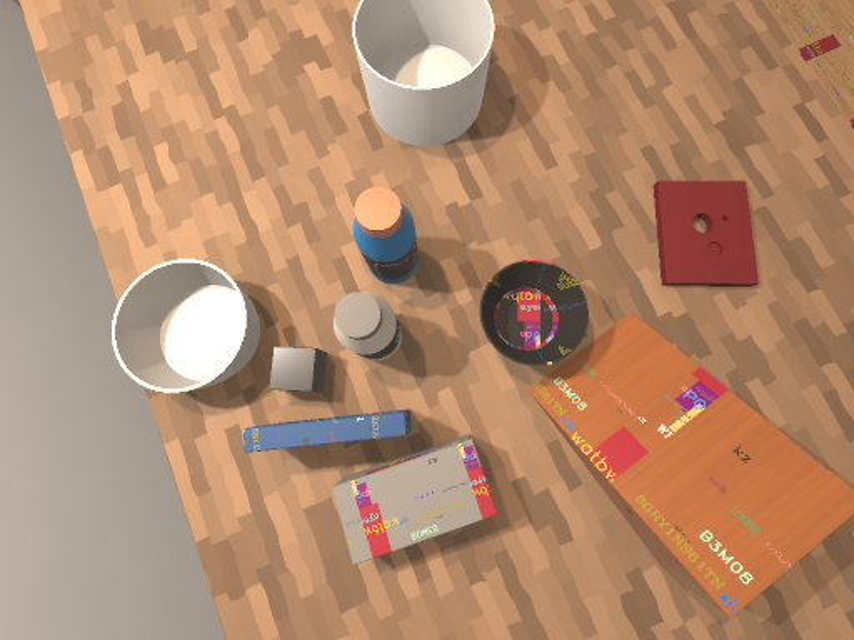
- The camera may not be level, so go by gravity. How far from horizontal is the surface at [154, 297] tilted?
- 79°.
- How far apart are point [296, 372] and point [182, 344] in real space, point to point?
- 0.114 meters.
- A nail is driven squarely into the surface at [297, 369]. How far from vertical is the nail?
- 0°.
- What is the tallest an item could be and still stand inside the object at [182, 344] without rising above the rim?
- 0.042 meters.
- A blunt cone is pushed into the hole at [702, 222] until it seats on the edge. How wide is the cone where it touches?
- 0.018 meters.
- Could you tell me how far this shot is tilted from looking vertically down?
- 10°.
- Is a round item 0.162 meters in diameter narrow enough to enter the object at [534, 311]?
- No.
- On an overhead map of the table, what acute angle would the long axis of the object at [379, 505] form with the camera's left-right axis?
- 19°.
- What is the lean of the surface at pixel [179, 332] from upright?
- 90°.
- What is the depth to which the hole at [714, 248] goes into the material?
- 0.003 meters.
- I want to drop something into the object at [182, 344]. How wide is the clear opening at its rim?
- 0.097 meters.
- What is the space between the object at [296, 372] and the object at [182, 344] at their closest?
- 0.019 meters.
